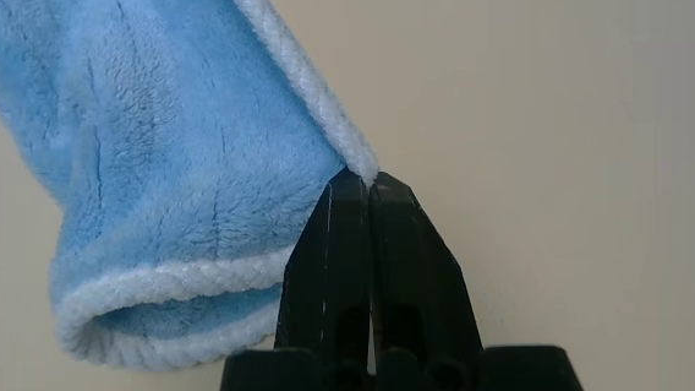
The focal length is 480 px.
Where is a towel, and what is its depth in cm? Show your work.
Location: (154, 91)
Opposite edges: (9, 127), (286, 28)
Size in pixels = √((286 − 9)² + (127 − 28)²) = 294 px
True size ≈ 9.1 cm
Depth = focal length × true size ÷ size in pixels = 480 × 9.1 ÷ 294 = 14.9 cm
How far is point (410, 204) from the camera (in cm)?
10.7
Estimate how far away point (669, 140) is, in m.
0.228
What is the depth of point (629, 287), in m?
0.196
